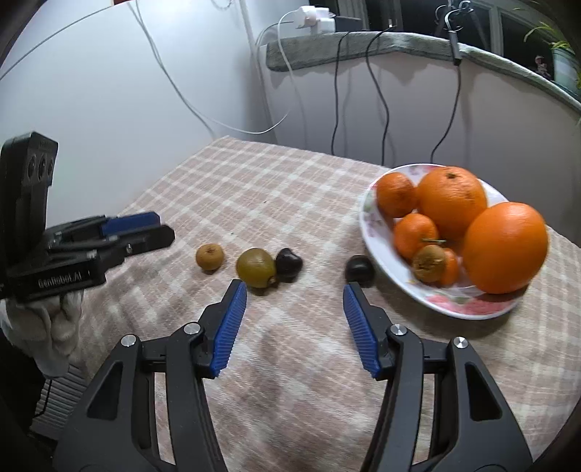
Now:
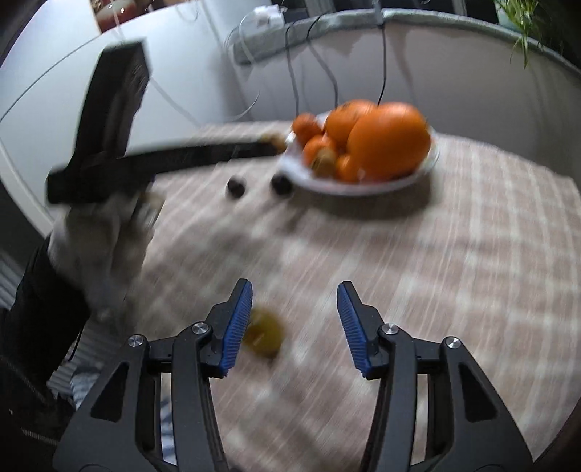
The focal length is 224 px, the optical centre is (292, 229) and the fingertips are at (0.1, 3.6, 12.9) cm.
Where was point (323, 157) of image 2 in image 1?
[436, 258]
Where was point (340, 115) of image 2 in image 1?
[445, 190]
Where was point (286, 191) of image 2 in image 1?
[364, 277]
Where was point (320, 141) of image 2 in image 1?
[420, 224]
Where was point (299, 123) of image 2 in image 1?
[391, 188]
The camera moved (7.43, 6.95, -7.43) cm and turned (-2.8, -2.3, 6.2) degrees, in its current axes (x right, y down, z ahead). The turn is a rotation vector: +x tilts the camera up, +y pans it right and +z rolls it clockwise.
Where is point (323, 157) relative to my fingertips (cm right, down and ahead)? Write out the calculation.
In image 1: (436, 258)
Lens distortion: too large to triangulate
Depth by eye ~ 19.7 cm
Right of the camera ~ 2.8 cm
Down from the camera ~ -6.7 cm
From the fingertips = (right, down, depth) - fingertips = (2.8, -6.7, 19.7) - (0.1, 3.6, 12.9) = (2.7, -10.3, 6.8) cm
Between the fingers? no
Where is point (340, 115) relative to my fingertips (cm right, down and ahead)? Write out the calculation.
In image 1: (445, 190)
Lens distortion: too large to triangulate
Depth by eye ~ 21.1 cm
Right of the camera ~ 5.0 cm
Down from the camera ~ -12.0 cm
From the fingertips = (right, down, depth) - fingertips = (5.0, -12.0, 21.1) - (0.1, 3.6, 12.9) = (4.9, -15.6, 8.2) cm
Between the fingers? no
